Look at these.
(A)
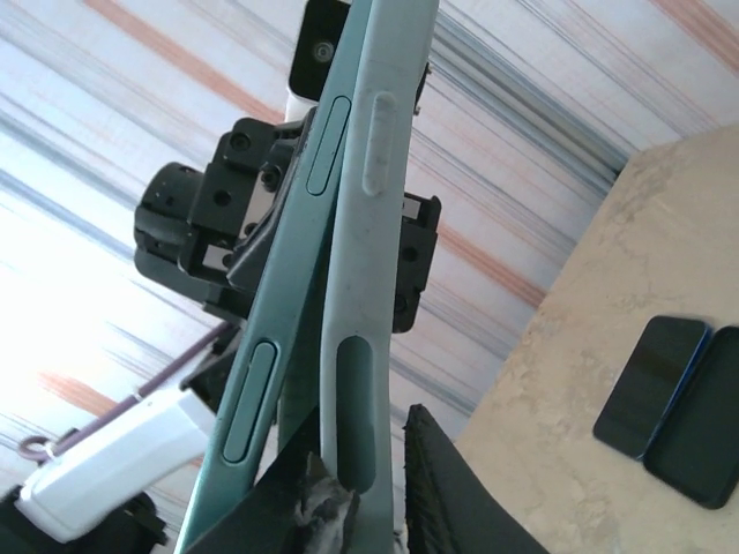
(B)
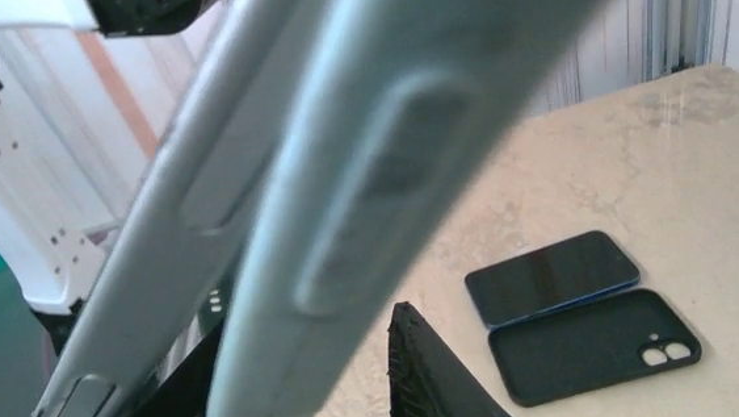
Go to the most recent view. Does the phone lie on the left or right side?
right
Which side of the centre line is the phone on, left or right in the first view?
right
